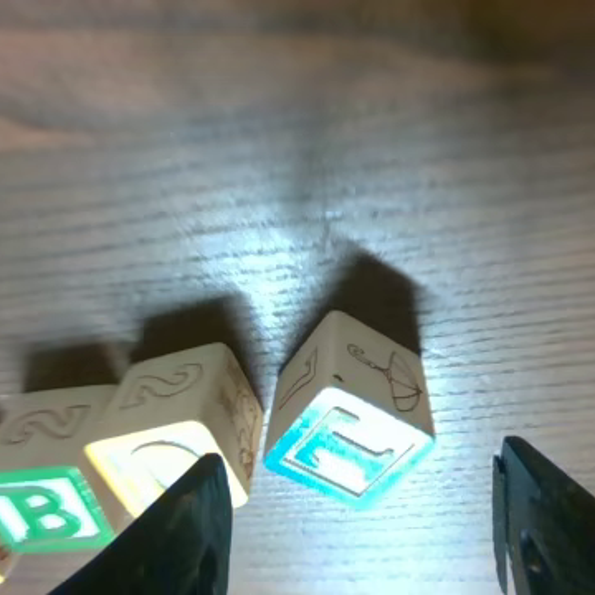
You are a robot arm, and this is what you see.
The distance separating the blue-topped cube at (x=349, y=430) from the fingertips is 2.6 centimeters.
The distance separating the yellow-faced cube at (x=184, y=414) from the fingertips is 4.7 centimeters.
